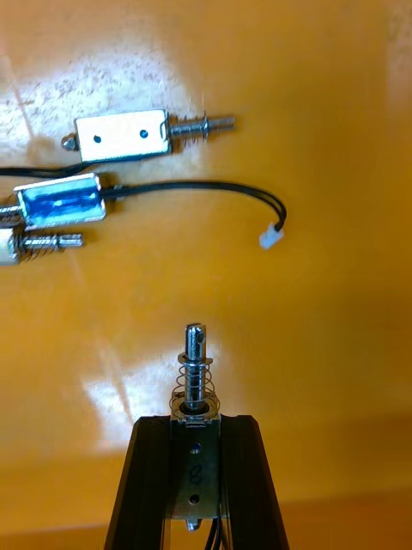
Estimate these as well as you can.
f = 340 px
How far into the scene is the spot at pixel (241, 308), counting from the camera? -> 6 inches.
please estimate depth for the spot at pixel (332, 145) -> 5 inches.
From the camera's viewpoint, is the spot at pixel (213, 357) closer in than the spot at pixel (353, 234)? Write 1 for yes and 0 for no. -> 0
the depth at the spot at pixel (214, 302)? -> 6 inches.
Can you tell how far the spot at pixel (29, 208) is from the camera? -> 5 inches.
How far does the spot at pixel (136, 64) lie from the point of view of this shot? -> 4 inches.
